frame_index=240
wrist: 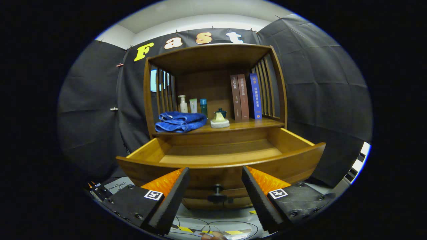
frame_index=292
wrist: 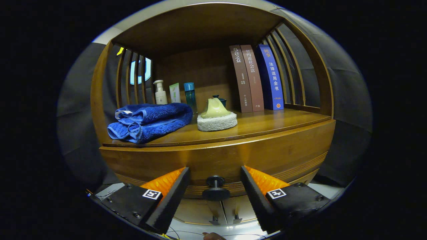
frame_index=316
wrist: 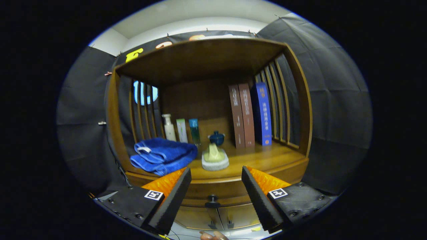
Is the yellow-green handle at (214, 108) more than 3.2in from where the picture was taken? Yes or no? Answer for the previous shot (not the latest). Yes
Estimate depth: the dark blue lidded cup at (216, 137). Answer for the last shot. 18in
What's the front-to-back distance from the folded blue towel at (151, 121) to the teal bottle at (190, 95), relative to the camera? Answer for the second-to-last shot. 8in
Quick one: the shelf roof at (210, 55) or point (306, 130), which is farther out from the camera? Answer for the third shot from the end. Point (306, 130)
